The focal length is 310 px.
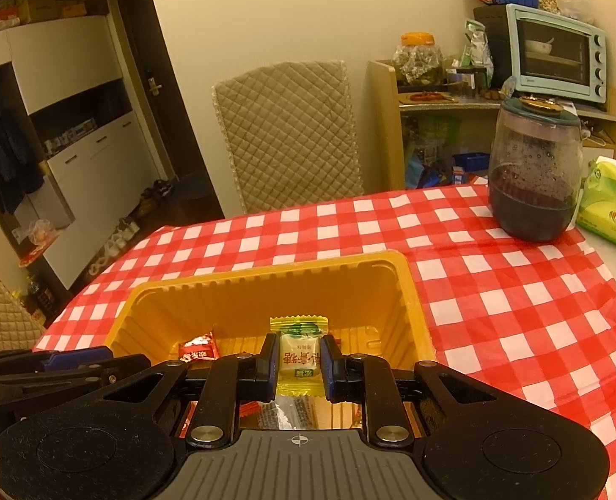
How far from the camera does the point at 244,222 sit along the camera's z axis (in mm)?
490

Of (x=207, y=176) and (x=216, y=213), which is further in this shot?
(x=207, y=176)

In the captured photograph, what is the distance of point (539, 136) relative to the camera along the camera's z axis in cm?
26.2

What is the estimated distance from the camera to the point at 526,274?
0.291m

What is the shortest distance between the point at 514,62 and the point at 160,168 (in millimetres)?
3028

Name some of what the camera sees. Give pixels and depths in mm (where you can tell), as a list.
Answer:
- green tissue pack (609, 207)
- yellow-wrapped candy (299, 357): 137 mm

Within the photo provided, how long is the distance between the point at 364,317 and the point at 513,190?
0.231 metres

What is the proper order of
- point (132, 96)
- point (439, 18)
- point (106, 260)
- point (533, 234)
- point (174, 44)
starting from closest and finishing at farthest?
point (533, 234) → point (439, 18) → point (174, 44) → point (106, 260) → point (132, 96)

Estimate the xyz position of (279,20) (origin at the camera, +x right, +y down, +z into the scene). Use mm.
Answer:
(-97, -847, 939)

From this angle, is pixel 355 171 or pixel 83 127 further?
pixel 83 127

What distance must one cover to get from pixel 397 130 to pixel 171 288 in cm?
76.3

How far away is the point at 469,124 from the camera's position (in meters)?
1.099

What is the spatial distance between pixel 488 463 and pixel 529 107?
0.375 metres

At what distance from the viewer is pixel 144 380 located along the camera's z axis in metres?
0.076

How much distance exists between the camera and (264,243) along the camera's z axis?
43.8cm

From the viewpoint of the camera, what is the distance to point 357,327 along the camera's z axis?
0.289 m

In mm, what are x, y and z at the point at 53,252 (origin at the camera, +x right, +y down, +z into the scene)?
(-1668, -6, 1591)

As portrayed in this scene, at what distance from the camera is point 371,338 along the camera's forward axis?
0.905 ft
